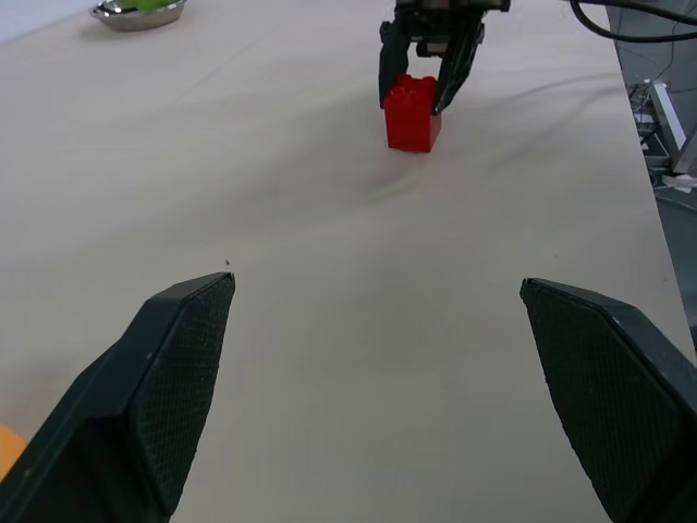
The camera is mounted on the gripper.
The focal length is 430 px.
Between the surface at <620, 463> and the surface at <401, 44>, the more distant from the lens is the surface at <401, 44>.
Along the camera's viewing axis, the surface at <217, 341> is 3.5 inches out.
Looking through the camera, the surface at <198, 319> is about 3.1 inches away.
Relative to the camera, the surface at <685, 369> sits at a depth of 2.4 inches.
The estimated depth of the surface at <573, 131> from the camera is 12.6 inches.
The distance from the camera to the surface at <382, 169> is 12.0 inches.
